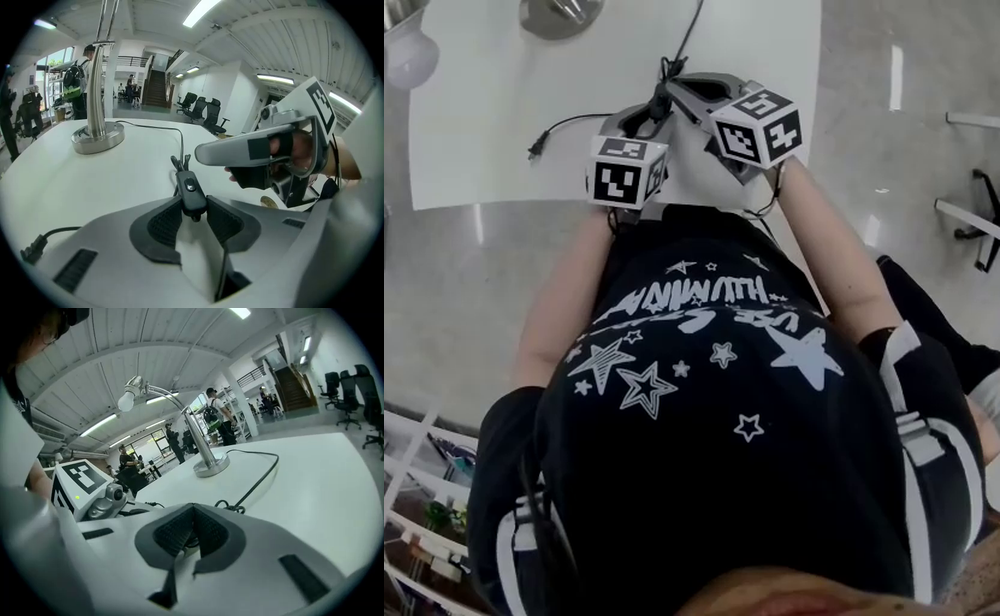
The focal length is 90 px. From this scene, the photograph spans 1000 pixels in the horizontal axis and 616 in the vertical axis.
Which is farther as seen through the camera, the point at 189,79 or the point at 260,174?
the point at 189,79

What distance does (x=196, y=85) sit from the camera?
3.831 metres

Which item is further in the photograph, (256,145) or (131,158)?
(131,158)

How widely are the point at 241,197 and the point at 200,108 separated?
10.564 feet

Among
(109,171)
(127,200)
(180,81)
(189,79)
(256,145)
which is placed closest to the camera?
(256,145)

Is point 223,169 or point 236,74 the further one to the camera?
point 236,74

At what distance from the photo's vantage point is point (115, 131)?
191 mm

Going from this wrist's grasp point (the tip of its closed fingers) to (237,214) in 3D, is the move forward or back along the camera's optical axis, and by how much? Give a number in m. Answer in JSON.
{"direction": "back", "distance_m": 0.051}

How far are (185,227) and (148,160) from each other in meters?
0.146

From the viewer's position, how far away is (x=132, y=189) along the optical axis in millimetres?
120

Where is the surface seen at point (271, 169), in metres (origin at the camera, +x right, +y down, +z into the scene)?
(0.110, 0.024, 0.101)

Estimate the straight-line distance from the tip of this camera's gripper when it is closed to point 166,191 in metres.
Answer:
0.056

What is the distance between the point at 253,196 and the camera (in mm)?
165

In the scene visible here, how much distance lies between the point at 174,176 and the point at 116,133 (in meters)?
0.186

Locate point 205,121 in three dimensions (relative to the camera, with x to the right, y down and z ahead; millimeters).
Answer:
(343, -832, 2356)

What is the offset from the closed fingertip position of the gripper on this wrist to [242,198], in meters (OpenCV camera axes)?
(0.094, 0.039, 0.048)

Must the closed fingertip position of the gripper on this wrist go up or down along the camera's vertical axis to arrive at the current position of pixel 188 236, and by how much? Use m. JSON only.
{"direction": "down", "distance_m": 0.050}

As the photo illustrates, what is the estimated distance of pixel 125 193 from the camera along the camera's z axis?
0.362 ft

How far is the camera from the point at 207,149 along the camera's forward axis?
0.094m

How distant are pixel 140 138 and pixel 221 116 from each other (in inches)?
126.44

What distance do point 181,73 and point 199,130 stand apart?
19.872 feet

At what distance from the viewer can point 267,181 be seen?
0.110 meters

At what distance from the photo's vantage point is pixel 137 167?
0.521 ft

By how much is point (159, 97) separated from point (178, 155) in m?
5.397

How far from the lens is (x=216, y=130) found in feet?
7.602

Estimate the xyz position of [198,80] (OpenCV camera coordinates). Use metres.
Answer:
(0.295, -3.447, 3.682)

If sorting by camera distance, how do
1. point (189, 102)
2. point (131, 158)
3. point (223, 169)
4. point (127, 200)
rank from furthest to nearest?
point (189, 102)
point (223, 169)
point (131, 158)
point (127, 200)
